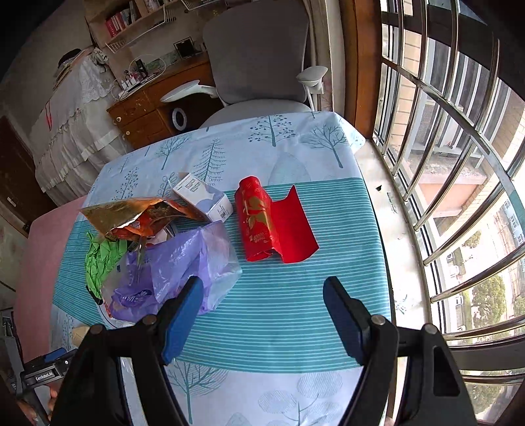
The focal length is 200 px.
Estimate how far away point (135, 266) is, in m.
0.174
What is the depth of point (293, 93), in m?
0.691
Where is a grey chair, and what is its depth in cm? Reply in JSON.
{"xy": [259, 62], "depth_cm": 61.6}
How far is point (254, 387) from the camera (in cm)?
15.0
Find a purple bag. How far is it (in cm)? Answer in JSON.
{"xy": [177, 269], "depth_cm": 14.5}
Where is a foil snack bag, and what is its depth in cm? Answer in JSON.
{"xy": [138, 213], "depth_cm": 16.7}
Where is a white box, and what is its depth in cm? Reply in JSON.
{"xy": [205, 197], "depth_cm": 23.8}
